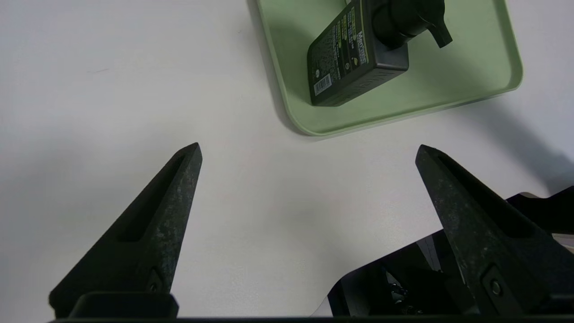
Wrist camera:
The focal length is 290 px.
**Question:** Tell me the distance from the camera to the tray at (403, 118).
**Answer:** Somewhere near 343 mm.

